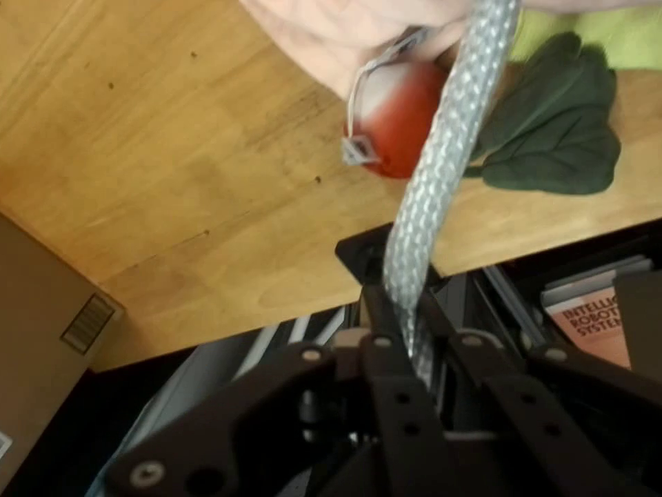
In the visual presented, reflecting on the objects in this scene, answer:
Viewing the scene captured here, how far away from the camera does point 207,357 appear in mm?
1457

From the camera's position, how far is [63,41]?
1.367 feet

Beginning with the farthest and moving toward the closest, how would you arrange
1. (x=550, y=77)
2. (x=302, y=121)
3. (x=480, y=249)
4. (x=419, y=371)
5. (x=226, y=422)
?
(x=480, y=249) > (x=302, y=121) > (x=550, y=77) > (x=419, y=371) > (x=226, y=422)

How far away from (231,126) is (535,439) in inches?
15.49

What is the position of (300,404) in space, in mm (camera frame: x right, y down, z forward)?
(-7, 35, 112)

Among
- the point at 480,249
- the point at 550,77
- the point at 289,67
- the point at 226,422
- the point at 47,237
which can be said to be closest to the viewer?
the point at 226,422

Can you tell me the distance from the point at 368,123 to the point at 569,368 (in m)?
0.227

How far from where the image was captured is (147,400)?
3.353ft

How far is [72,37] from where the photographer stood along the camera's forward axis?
412 mm

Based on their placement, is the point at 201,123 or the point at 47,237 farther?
the point at 47,237

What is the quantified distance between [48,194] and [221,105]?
0.271 meters

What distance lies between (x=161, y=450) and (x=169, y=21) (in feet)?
1.223

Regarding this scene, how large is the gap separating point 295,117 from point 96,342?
42.3 centimetres

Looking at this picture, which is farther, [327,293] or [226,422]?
[327,293]

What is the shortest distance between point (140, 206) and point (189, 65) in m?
0.189

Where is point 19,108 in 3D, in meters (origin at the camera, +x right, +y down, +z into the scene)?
(-0.303, -0.136, 0.480)

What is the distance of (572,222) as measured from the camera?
41.9cm

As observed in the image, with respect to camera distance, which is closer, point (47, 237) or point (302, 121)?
point (302, 121)

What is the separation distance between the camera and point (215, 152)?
18.07 inches

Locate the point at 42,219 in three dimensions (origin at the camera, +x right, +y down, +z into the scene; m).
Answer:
(-0.347, -0.035, 0.593)

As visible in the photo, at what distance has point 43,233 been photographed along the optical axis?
2.008ft

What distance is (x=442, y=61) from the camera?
35.5 centimetres

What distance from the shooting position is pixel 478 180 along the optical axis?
41.4 cm
